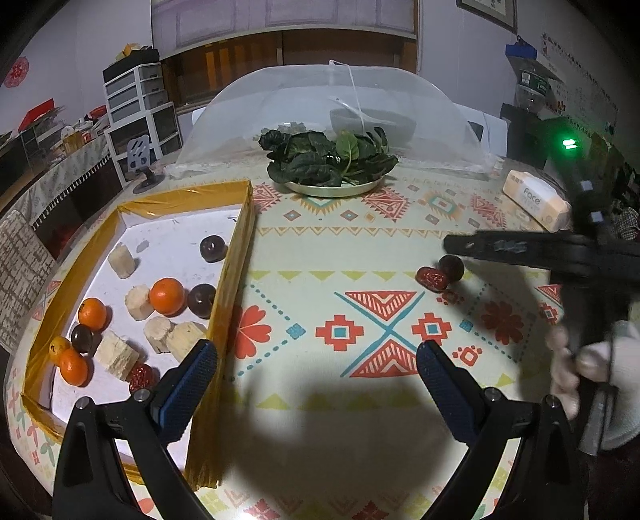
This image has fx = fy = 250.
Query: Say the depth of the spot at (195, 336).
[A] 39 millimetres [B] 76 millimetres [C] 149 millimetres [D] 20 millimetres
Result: [C] 149 millimetres
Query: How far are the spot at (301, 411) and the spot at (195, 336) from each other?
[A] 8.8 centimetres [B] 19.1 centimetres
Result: [A] 8.8 centimetres
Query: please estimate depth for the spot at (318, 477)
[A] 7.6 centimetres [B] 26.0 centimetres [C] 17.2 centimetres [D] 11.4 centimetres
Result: [D] 11.4 centimetres
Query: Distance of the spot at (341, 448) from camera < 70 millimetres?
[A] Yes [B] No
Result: [B] No
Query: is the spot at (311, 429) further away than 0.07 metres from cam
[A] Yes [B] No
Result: [A] Yes
